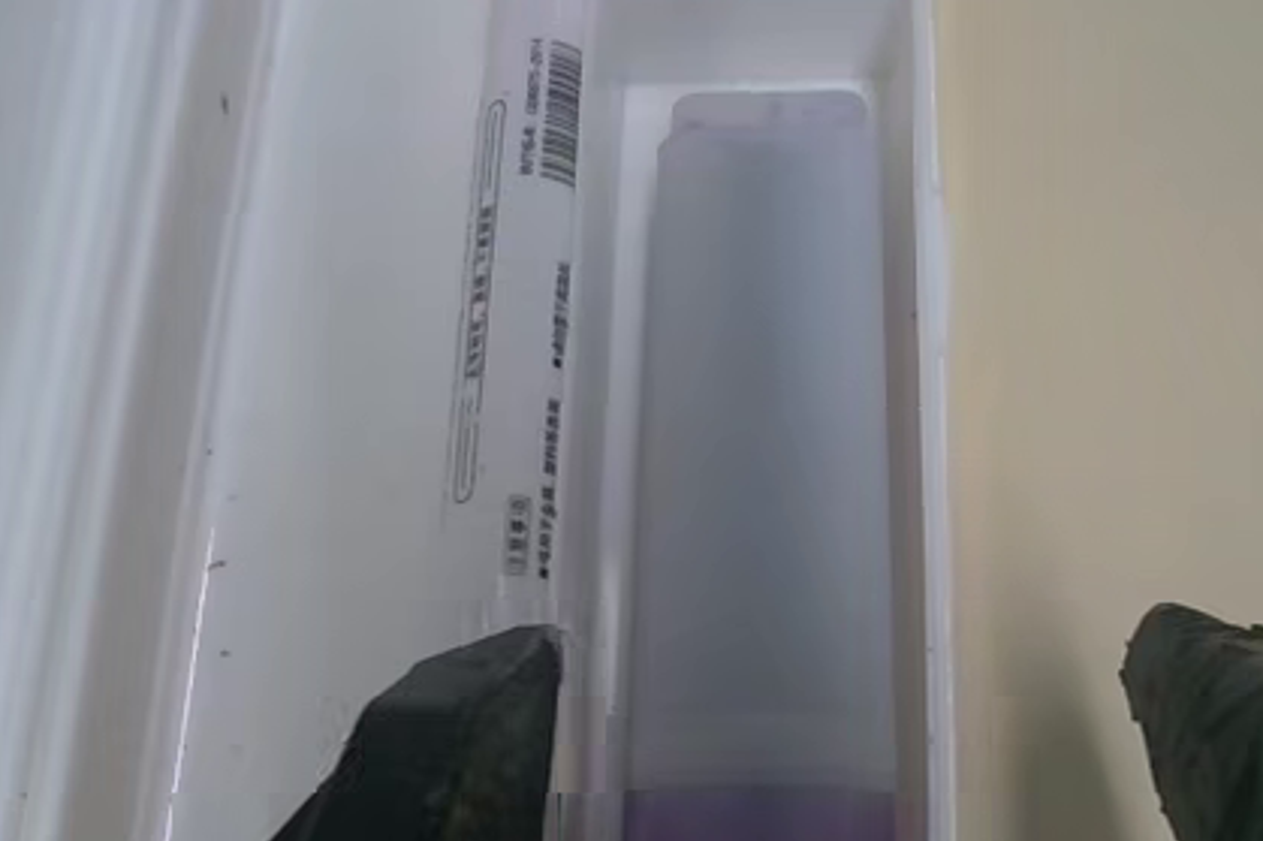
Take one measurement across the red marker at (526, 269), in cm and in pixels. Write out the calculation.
Actual size ≈ 1.2 cm
Opposite edges: (465, 266), (574, 273)
Apparent size = √((574 - 465)² + (273 - 266)²) = 109 px
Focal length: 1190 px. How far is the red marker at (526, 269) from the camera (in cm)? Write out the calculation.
Distance from the camera = focal length × actual size / apparent size = 1190 × 1.2 / 109 = 13.1 cm
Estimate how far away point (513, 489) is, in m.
0.128
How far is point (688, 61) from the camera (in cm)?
15.0
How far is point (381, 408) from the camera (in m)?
0.140
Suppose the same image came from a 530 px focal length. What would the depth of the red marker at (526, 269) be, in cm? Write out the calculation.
Distance from the camera = focal length × actual size / apparent size = 530 × 1.2 / 109 = 5.8 cm
